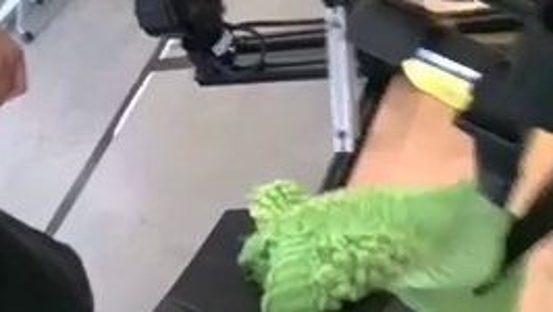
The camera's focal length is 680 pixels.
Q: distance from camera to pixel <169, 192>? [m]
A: It's roughly 2.386 meters from the lens.
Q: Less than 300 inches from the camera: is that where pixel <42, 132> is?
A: yes
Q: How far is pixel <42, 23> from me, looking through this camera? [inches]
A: 154.5 inches or so.
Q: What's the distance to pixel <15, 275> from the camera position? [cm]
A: 98.5 centimeters, roughly.
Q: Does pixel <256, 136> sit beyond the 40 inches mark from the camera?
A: yes
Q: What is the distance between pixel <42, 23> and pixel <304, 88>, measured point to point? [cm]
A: About 222.2 centimeters apart.
